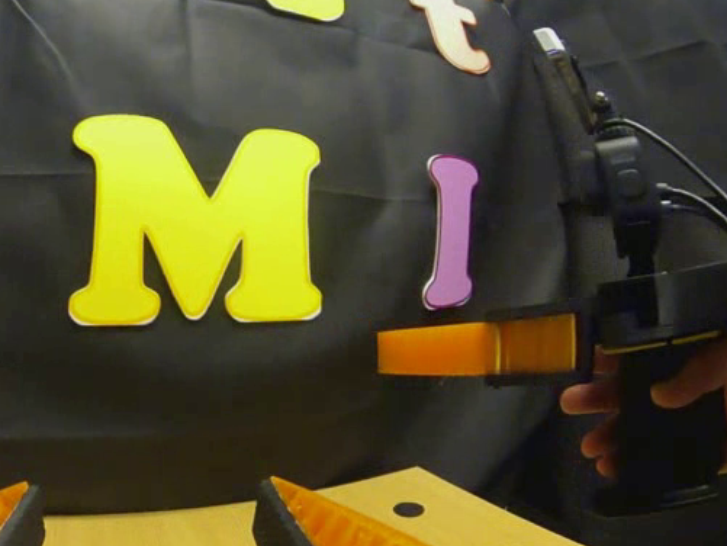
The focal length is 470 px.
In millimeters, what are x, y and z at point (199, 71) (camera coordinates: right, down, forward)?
(-213, -344, 604)

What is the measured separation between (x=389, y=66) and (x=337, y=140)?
0.238 metres

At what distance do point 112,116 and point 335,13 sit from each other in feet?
1.691

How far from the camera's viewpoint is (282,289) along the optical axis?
644 millimetres

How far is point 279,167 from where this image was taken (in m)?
0.652

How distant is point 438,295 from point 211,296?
1.311ft

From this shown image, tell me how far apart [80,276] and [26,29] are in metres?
0.426

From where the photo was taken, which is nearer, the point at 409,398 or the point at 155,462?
the point at 155,462

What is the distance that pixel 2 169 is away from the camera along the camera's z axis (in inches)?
16.88

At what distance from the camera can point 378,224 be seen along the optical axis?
2.445 ft

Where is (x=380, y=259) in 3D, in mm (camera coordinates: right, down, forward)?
(29, -24, 744)

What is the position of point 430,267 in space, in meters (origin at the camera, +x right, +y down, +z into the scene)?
(0.118, -0.011, 0.809)

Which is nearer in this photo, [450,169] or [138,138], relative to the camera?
[138,138]

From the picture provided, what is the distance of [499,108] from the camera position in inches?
38.56

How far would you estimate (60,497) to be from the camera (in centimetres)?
47.3

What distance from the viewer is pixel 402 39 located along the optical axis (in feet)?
2.770

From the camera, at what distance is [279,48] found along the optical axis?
2.272ft

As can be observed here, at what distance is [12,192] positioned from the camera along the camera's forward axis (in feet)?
1.430

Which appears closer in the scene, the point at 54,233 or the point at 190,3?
the point at 54,233

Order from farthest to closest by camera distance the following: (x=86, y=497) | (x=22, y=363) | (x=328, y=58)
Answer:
(x=328, y=58)
(x=86, y=497)
(x=22, y=363)

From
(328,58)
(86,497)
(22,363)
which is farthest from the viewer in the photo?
(328,58)

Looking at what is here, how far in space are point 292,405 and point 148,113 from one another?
523 millimetres

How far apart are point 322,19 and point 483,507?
102.8cm
